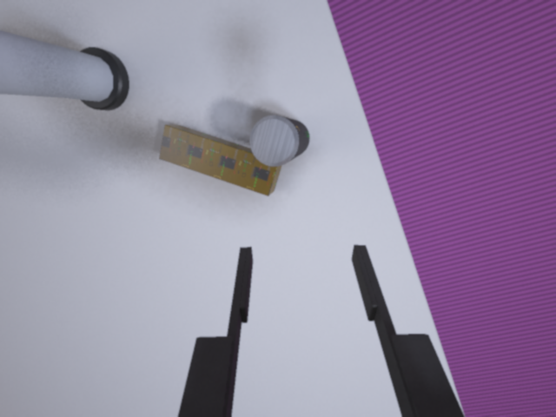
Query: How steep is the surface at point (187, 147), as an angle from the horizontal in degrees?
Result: 0
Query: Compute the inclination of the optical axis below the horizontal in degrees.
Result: 72
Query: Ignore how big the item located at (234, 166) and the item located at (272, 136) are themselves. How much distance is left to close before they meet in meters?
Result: 0.006
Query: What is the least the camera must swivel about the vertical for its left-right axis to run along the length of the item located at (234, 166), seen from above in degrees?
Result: 17
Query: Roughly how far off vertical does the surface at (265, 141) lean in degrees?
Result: 90
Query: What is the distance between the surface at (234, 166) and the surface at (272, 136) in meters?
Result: 0.126
